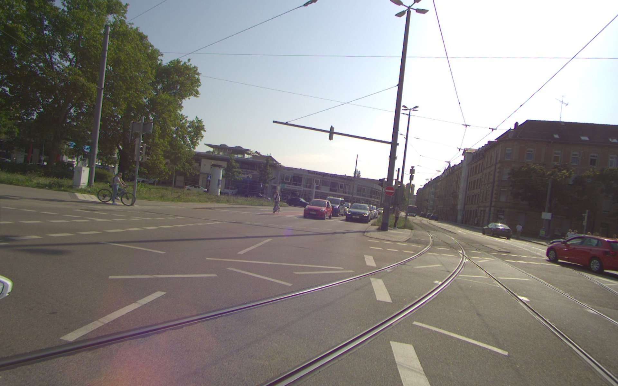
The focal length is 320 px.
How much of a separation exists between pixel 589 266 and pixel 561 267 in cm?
325

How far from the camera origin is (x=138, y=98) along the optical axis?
34.9m

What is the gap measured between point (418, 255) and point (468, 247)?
23.2 feet

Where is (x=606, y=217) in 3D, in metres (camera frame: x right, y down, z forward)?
(47.25, 2.46, 50.67)

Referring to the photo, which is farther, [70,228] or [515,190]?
[515,190]

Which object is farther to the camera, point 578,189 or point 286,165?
point 286,165

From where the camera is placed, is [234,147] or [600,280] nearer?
[600,280]

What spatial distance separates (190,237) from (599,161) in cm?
6598

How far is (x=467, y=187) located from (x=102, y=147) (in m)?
73.2

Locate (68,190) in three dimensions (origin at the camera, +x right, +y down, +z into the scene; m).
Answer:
(-12.56, -0.54, 16.48)

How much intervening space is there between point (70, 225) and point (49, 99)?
33.6 metres

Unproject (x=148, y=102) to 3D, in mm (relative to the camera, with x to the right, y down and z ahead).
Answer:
(-18180, -10690, 35569)

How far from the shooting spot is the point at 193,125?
139 feet

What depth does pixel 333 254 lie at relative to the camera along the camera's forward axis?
8285 mm

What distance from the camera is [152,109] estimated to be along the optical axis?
35.3 meters

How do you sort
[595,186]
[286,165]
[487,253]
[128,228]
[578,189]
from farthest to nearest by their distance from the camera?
[286,165]
[578,189]
[595,186]
[487,253]
[128,228]

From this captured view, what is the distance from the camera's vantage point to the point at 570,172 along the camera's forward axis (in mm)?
41978

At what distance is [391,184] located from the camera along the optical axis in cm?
1969

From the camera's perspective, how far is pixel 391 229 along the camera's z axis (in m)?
20.0

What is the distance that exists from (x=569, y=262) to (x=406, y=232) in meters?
8.07

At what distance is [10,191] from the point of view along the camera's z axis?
43.4ft

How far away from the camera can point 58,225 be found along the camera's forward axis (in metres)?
7.14

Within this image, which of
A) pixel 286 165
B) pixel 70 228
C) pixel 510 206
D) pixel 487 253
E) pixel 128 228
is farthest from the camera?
pixel 286 165
